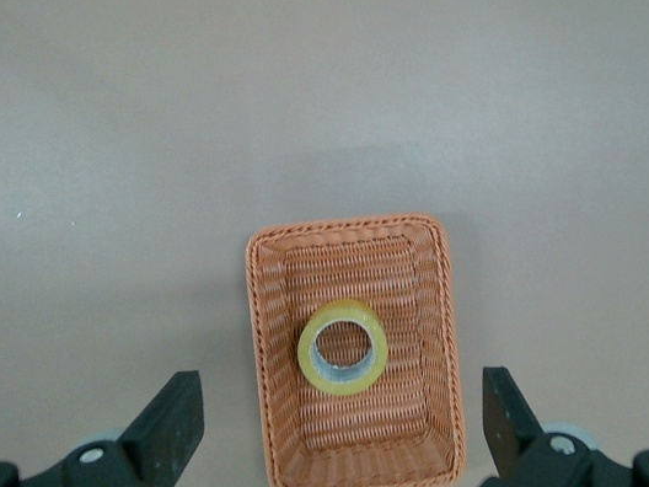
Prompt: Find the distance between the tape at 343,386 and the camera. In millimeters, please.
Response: Close to 597 mm.

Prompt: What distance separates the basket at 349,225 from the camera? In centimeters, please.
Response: Looks like 58.4 cm.

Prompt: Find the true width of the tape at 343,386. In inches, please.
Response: Just about 4.4 in.

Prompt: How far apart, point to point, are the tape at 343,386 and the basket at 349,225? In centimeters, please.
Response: I get 20.4 cm.

